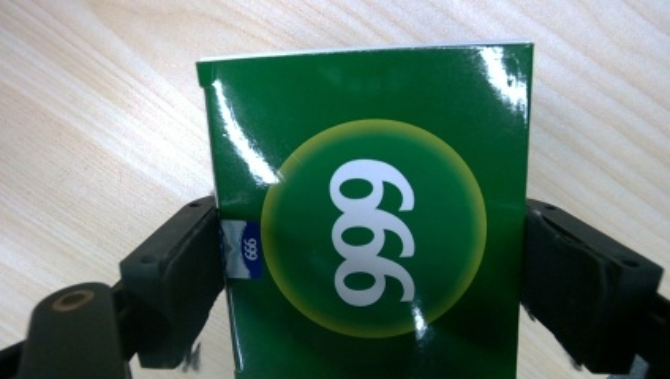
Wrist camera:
Which is the far one, the point at <256, 270> or the point at <544, 54>? -> The point at <544, 54>, it's more distant.
distance camera the point at <52, 60>
A rough figure will do. -> About 6 in from the camera.
whats closer to the camera the point at <624, 272> or the point at <623, 163> -> The point at <624, 272> is closer to the camera.
